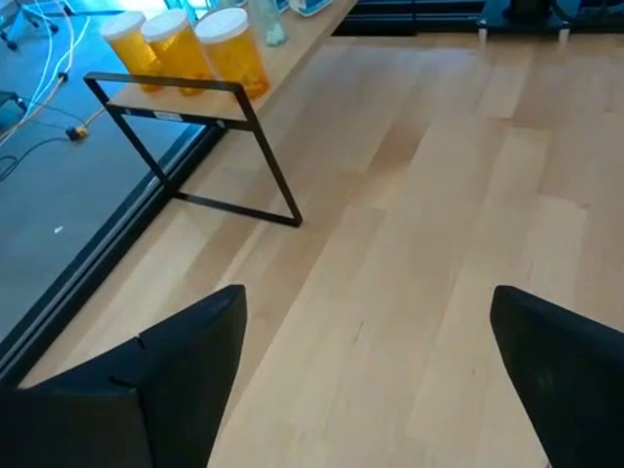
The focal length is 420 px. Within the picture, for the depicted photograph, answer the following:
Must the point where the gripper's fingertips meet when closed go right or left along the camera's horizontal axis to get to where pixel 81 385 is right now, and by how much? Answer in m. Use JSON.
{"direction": "left", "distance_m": 0.048}

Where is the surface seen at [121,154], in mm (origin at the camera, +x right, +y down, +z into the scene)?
(-1048, -440, 2357)

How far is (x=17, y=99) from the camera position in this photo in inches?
123.08

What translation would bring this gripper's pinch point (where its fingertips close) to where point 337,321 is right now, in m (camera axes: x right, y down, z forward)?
(0.010, 0.062, 0.284)

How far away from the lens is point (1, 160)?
2710 mm

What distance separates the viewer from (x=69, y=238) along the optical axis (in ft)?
6.627

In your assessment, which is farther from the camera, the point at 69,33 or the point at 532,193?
the point at 69,33

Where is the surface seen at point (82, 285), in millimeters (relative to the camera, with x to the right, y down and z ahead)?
(-263, 59, 491)

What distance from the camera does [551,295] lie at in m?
0.351

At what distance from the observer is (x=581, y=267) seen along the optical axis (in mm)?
359

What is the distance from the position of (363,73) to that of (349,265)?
0.348 metres

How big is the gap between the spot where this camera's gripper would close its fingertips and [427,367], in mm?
265

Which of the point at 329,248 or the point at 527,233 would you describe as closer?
the point at 527,233

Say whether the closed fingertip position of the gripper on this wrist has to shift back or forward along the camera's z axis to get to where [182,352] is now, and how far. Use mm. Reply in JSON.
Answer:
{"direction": "back", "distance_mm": 35}

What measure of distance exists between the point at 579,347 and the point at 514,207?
38.4cm

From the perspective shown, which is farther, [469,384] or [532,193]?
[532,193]

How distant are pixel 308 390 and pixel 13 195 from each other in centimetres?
267.1

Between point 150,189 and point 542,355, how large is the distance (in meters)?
0.552

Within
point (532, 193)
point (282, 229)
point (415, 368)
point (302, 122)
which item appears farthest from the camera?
point (302, 122)

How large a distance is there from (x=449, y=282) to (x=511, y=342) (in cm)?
30.6

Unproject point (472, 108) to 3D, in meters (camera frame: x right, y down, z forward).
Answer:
(0.203, -0.158, 0.523)

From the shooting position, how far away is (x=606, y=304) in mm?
334

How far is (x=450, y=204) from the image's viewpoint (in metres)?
0.440

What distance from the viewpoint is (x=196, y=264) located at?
1.596 ft

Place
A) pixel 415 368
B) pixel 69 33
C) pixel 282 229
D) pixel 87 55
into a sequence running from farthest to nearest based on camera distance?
pixel 69 33
pixel 87 55
pixel 282 229
pixel 415 368

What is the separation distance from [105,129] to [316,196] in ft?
8.215

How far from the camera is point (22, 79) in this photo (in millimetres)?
3329
